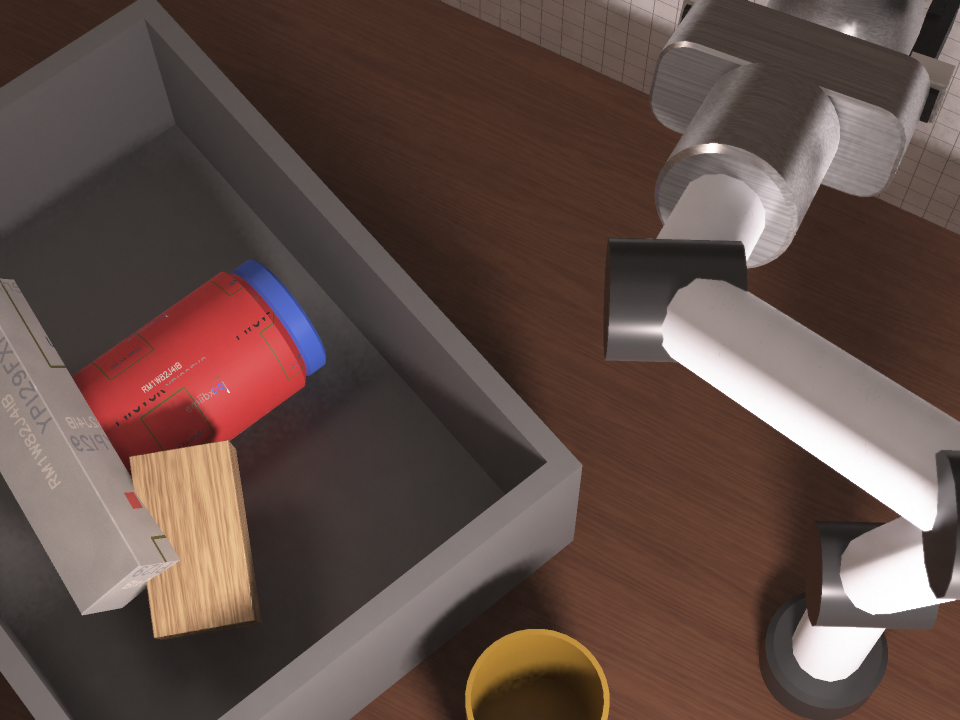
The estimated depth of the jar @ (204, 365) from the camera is 1.014 m.
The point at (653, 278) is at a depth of 0.735 m.
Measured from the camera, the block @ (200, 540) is 0.961 m away.
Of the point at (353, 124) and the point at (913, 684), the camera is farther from the point at (353, 124).
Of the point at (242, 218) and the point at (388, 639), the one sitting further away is the point at (242, 218).
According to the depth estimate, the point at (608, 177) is 1.162 m from the camera.
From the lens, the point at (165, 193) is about 1.156 m away.
